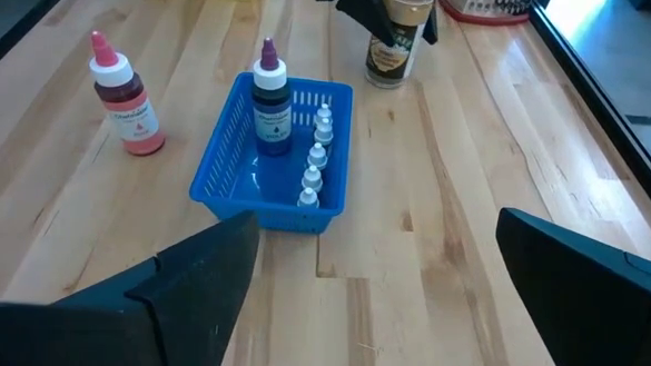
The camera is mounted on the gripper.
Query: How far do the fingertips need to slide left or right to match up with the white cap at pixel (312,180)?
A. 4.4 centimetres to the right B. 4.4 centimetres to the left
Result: B
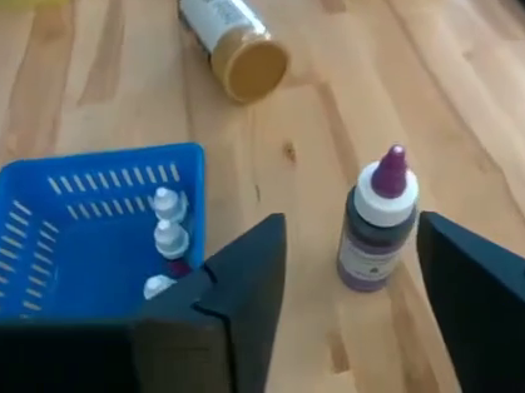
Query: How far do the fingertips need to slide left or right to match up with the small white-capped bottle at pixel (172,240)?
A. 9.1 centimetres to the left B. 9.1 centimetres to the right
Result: A
